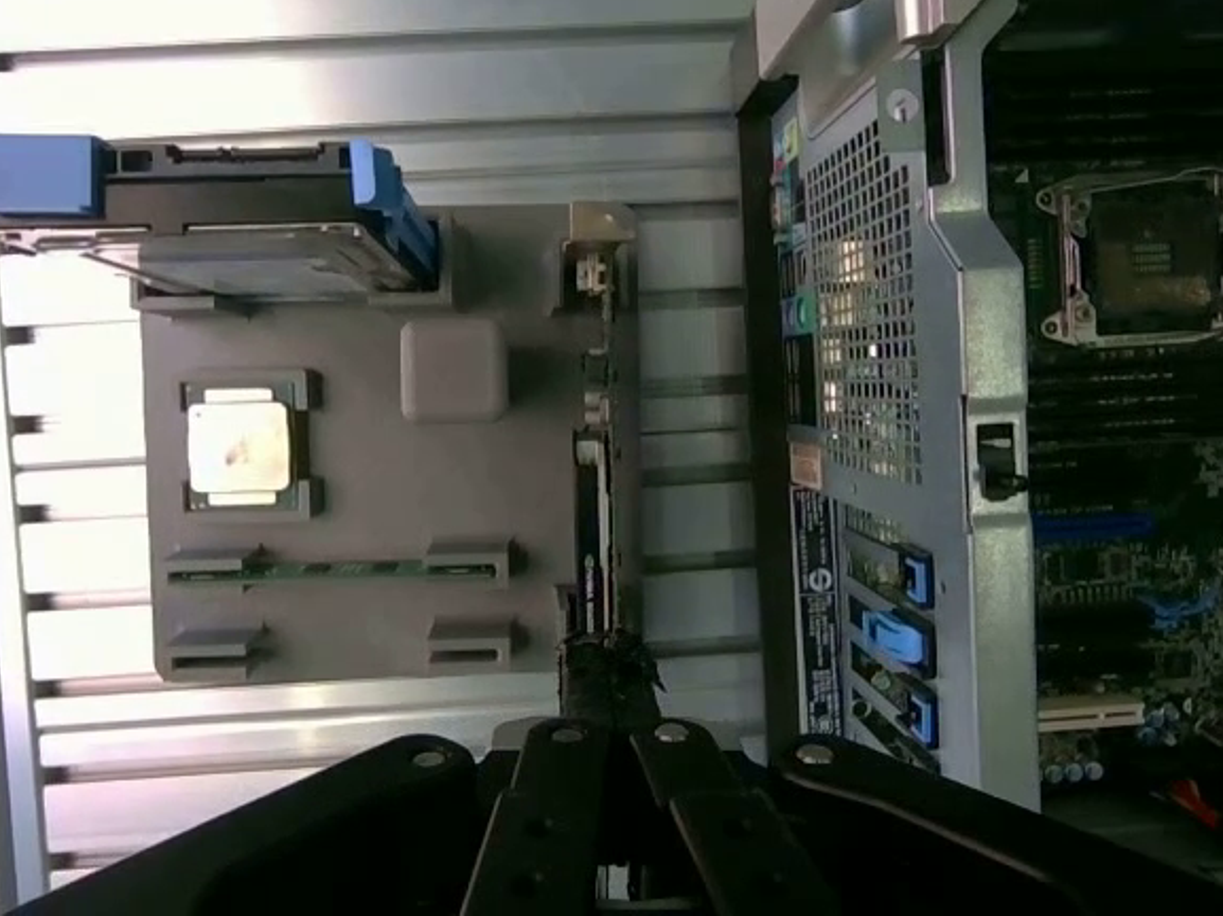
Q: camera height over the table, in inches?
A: Roughly 14.5 in.
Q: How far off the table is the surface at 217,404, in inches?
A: Roughly 0.7 in.
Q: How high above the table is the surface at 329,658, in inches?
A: Roughly 0.0 in.
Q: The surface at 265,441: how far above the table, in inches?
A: Roughly 0.8 in.
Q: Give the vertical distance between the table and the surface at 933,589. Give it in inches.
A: Roughly 5.3 in.
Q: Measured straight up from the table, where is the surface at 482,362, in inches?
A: Roughly 5.5 in.
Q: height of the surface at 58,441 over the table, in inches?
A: Roughly 0.0 in.
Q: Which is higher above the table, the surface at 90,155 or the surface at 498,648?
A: The surface at 90,155.
